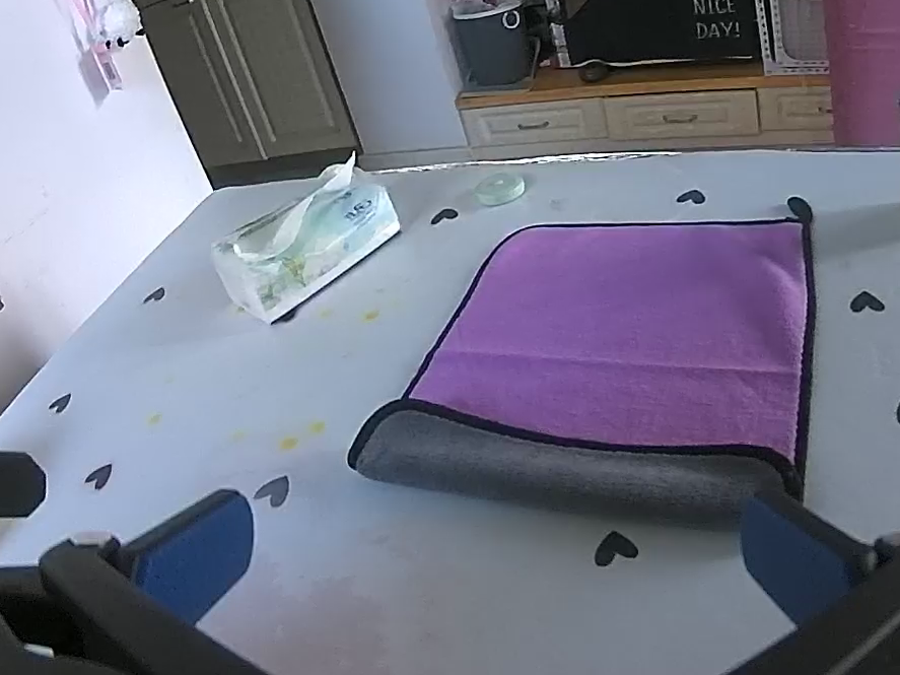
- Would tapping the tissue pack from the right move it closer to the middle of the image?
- No.
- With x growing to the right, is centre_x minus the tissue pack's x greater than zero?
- Yes.
